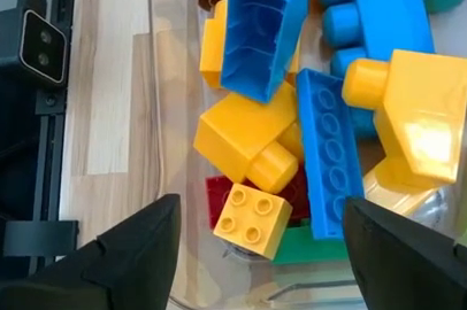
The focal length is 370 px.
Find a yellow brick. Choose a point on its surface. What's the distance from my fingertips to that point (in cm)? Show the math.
Where the fingertips would meet: pixel (264, 211), depth ~ 10.9 cm
Yellow brick: pixel (257, 212), depth ~ 20.2 cm
Forward = object depth - fingertip depth = 20.2 - 10.9 = 9.3 cm
Right of the fingertips ~ 0.5 cm
Down from the fingertips ~ 1.7 cm
Total distance = sqrt(forward**2 + right**2 + down**2) = sqrt(9.3**2 + 0.5**2 + 1.7**2) = 9.5 cm
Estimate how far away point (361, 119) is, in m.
0.23
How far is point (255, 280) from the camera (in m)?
0.24
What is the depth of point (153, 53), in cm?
29.4
